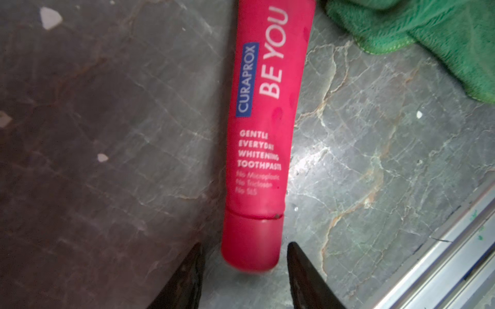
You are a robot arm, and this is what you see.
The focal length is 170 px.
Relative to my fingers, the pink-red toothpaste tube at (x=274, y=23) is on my right.
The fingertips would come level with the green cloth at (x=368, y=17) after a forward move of 2.1 inches.
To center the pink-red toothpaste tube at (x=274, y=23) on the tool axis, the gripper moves 0.5 inches right and 4.0 inches up.
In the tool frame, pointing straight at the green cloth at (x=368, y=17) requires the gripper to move up.
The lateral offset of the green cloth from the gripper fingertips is 2.6 inches right.
